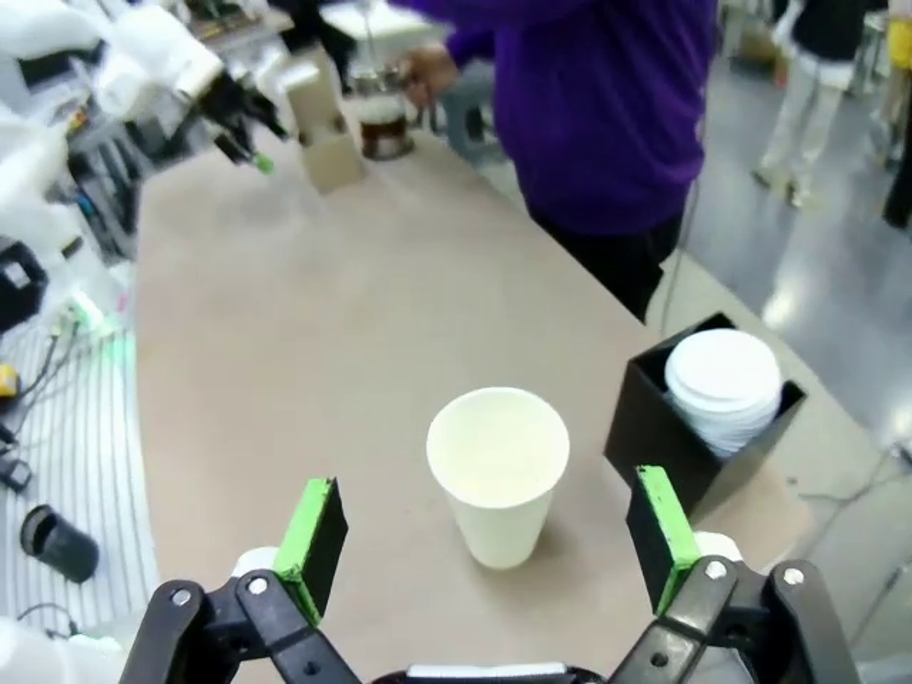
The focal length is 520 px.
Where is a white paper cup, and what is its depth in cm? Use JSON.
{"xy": [498, 478], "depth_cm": 39.8}
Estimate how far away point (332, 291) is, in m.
0.672
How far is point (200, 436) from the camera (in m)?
0.537
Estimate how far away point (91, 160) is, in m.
1.899
